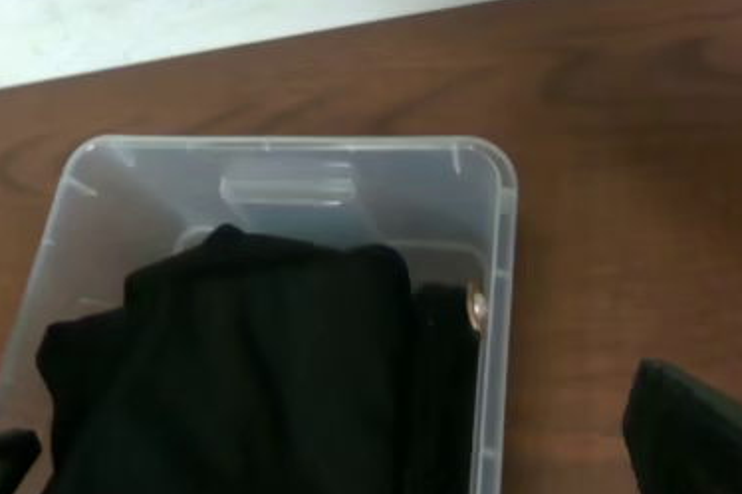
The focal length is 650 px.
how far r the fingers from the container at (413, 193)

312 millimeters

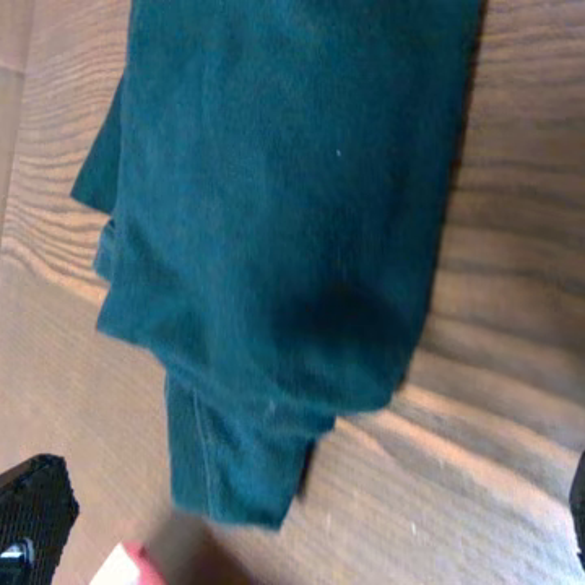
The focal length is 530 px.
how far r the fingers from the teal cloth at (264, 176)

73 millimeters

